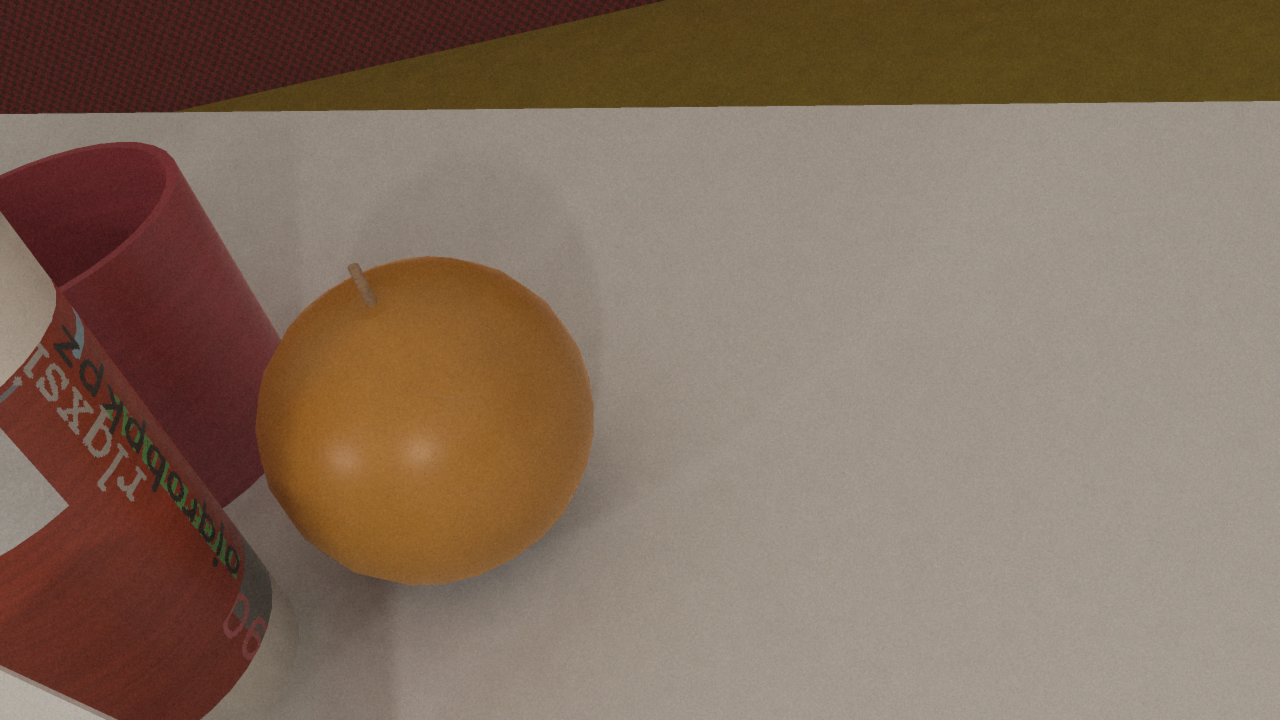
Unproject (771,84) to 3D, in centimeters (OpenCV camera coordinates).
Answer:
(28.7, -60.0, 233.3)

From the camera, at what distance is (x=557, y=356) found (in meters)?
0.24

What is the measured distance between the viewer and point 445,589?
26.4cm

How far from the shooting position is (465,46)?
2858 millimetres

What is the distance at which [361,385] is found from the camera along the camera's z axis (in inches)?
8.69

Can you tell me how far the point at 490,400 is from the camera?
22.3 centimetres

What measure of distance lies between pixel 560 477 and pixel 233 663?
0.08m

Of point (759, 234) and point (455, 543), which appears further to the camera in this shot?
point (759, 234)

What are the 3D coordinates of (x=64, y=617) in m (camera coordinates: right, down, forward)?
(-0.109, 0.049, 0.203)

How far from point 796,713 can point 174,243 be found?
19.2cm

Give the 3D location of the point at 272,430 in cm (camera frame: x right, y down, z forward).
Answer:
(-7.9, 1.5, 23.0)

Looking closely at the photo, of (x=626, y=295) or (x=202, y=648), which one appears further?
(x=626, y=295)

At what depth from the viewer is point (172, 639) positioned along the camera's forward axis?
22.1 cm

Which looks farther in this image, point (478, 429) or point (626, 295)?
point (626, 295)

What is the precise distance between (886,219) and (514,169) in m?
0.15

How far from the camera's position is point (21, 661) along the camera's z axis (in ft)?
0.67

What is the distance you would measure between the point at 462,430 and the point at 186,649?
2.95 inches

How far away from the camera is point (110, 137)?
52.3 cm

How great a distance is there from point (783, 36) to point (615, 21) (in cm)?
49.6

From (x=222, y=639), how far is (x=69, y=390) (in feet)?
0.22

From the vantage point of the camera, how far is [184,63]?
2886 mm
